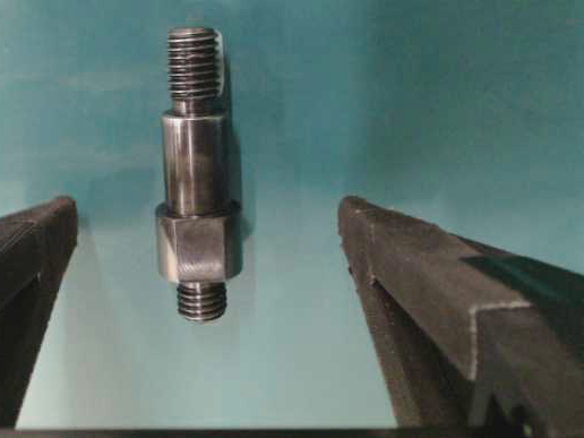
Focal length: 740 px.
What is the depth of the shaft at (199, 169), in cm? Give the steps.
True size ≈ 6.4 cm
Edge pixels: (199, 27), (199, 320)
Size in the image = 320 - 27 = 293 px
Distance from the camera = focal length × true size / size in the image = 740 × 6.4 / 293 = 16.2 cm
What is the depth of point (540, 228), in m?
0.19
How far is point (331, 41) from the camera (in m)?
0.16
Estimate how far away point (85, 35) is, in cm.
15.6
